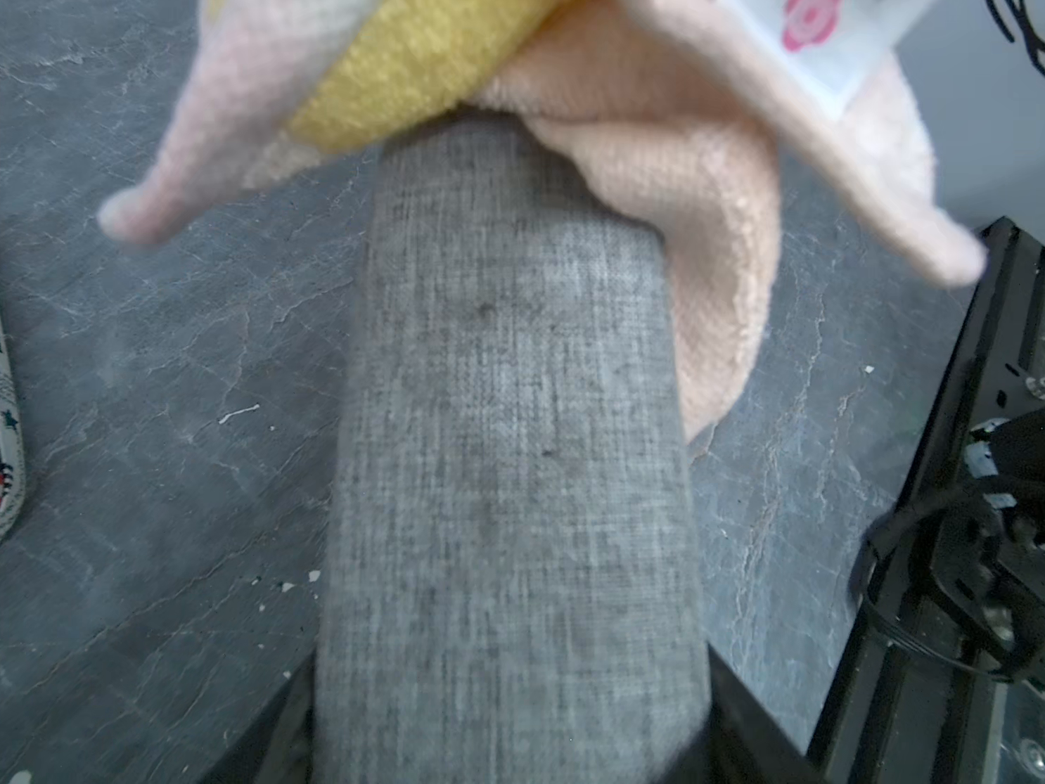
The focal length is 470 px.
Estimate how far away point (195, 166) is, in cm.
6.3
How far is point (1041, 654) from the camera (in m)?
0.204
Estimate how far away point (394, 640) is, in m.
0.067
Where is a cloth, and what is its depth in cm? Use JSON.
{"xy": [511, 647], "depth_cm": 6.7}
